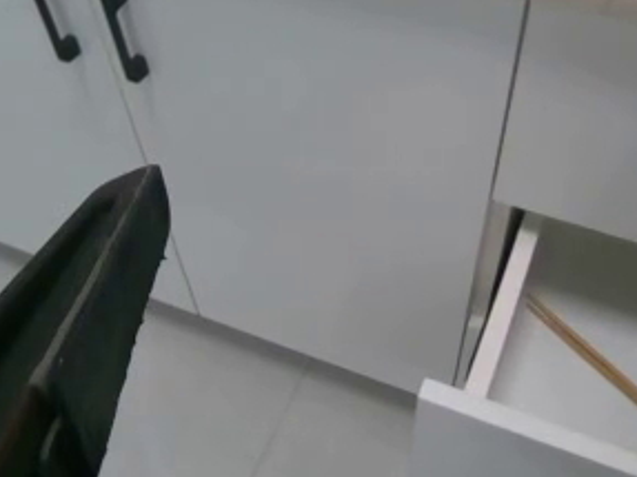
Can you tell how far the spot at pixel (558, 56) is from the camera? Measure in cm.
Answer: 48.7
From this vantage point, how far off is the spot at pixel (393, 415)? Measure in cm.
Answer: 102.5
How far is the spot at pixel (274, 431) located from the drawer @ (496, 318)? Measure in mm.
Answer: 523
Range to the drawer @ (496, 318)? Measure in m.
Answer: 0.593
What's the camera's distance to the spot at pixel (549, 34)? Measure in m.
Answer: 0.477
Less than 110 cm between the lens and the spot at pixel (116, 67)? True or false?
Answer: true
